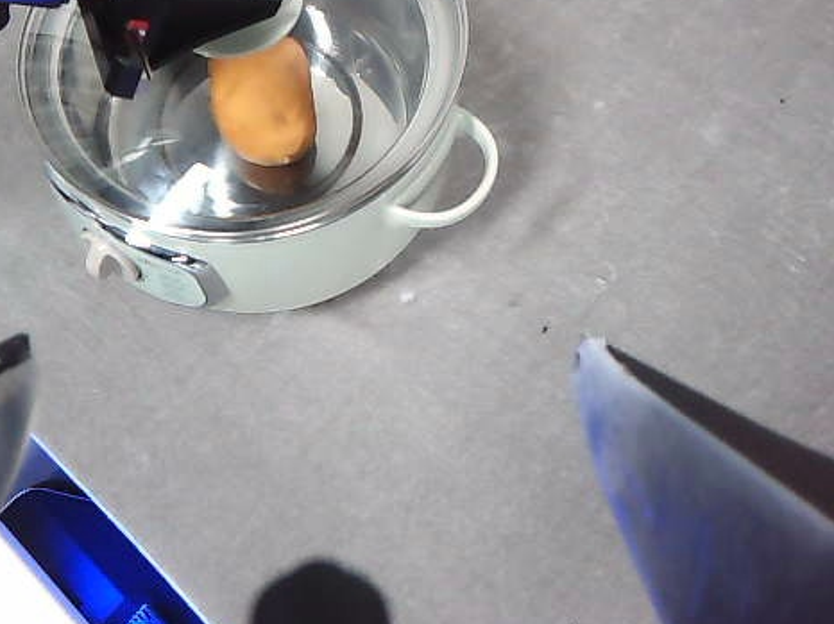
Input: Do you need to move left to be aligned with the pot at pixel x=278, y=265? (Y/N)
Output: Y
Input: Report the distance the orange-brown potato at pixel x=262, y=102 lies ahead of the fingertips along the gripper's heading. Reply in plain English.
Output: The approach-axis offset between the TCP and the orange-brown potato at pixel x=262, y=102 is 333mm.
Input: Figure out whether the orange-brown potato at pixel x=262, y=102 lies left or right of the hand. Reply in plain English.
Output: The orange-brown potato at pixel x=262, y=102 is positioned to the gripper's left.
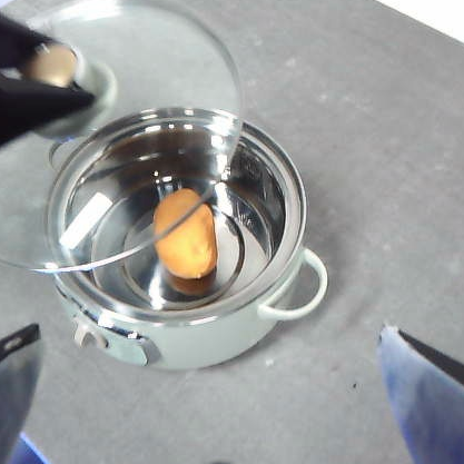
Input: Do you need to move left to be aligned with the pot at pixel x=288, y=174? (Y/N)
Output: N
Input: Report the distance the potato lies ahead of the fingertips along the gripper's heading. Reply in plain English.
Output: The approach-axis offset between the TCP and the potato is 326mm.
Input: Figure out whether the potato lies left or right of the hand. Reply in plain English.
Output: The potato is positioned to the gripper's left.
